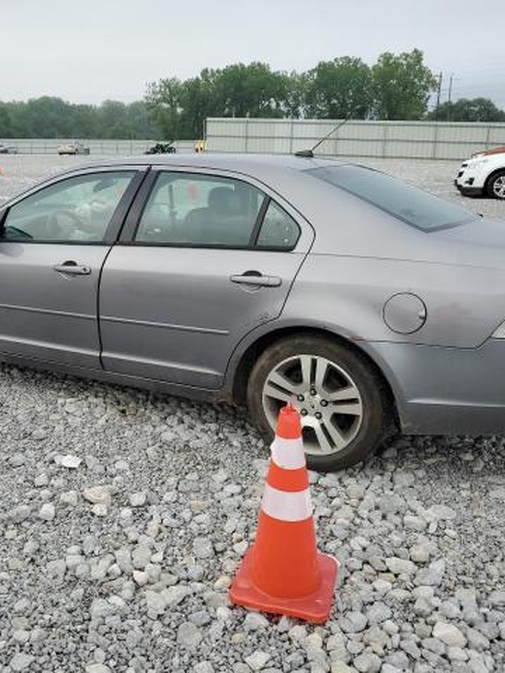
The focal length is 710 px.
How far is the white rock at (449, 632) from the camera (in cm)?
246.7
